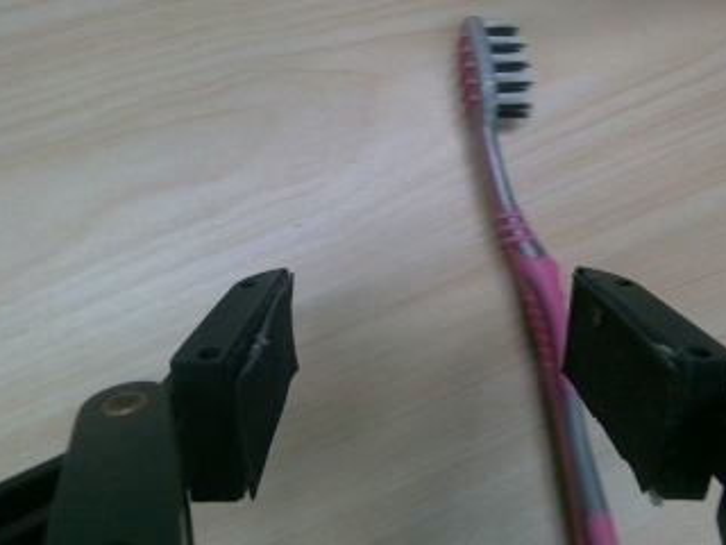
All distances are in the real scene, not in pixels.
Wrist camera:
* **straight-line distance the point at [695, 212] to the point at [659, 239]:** 16 millimeters
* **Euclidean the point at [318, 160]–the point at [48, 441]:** 100 millimeters
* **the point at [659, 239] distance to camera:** 148 millimeters
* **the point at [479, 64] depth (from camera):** 131 millimeters
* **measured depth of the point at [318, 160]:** 138 millimeters
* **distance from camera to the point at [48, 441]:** 126 millimeters
